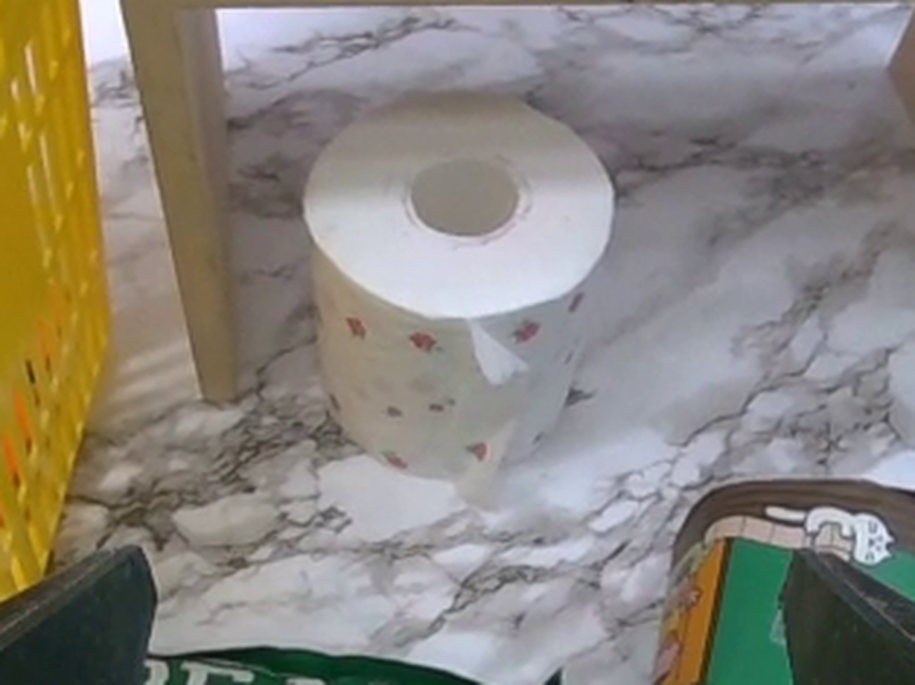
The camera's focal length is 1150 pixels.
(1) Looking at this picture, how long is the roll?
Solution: It comes to about 149 mm.
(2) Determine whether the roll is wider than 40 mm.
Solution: Yes.
